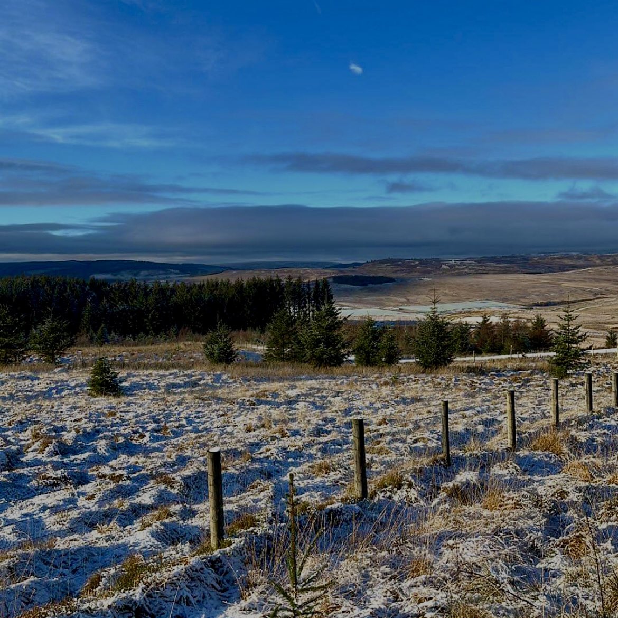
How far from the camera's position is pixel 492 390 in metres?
17.5

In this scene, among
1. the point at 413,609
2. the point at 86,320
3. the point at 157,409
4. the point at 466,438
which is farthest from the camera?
the point at 86,320

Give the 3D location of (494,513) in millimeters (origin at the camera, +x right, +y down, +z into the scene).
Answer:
(2273, 2499, 5422)

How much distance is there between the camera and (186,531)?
559 cm

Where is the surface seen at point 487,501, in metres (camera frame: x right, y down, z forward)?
(2.31, 2.49, 5.75)

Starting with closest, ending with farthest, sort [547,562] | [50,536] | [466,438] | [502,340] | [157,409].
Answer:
[547,562]
[50,536]
[466,438]
[157,409]
[502,340]

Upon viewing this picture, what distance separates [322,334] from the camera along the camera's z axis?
26.3 meters

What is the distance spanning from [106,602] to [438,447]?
6661mm

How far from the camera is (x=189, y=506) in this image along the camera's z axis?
6.47 meters

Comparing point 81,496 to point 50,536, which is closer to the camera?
point 50,536

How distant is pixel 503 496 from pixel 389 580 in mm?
2396

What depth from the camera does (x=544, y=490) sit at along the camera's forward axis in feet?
19.8

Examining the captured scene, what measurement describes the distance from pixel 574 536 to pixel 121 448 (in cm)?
885

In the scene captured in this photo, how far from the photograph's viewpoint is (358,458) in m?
6.05

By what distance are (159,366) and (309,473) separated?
1904 centimetres

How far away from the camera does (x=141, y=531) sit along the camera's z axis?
5547mm

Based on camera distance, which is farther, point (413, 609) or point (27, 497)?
point (27, 497)

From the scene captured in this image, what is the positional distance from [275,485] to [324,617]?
136 inches

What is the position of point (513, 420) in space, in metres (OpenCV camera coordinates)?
(3.77, 2.06, 8.15)

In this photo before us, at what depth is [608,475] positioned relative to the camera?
6434mm

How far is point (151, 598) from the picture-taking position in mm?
4020

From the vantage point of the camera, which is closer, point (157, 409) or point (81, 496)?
point (81, 496)

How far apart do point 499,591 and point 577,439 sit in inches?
229
